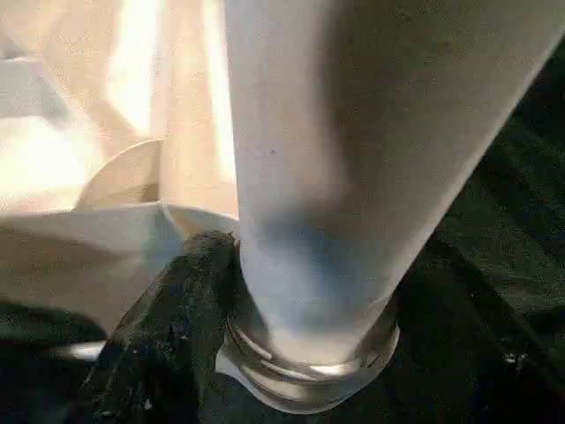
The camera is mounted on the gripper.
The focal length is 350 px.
- How far back from the lens is point (499, 317)? Give it in inches. Format: JSON
- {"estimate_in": 2.6}
- How far into the scene is point (506, 160), counting from the camera? Give it in inches. Format: JSON
- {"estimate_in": 8.7}
- Now find how far point (268, 370) is from point (500, 320). Give it in inches. Format: JSON
- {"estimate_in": 2.4}
- Quick check: how far is point (499, 317) from point (506, 160)? Give it in inches. Format: JSON
- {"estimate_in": 7.6}
- Is point (510, 323) further away from the camera than point (538, 165)? Format: JSON
- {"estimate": false}
- What's the additional depth of point (268, 370) compared with point (512, 348)? Give it in inches. Format: JSON
- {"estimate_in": 1.5}
- Can you tell how far point (500, 320) is from the camera? Give it in inches. Format: JSON
- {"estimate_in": 2.5}
